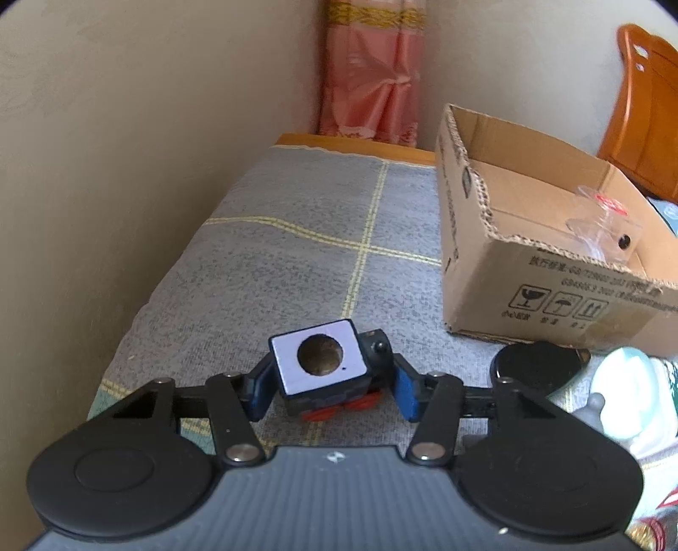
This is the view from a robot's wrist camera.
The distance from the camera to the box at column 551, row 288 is 0.138 m.
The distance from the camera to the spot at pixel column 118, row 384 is 0.143 m.
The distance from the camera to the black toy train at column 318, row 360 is 0.120 m.
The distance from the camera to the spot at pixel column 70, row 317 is 0.177 m.
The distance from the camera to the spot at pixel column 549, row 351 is 0.162 m.
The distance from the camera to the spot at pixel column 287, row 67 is 0.468 m.
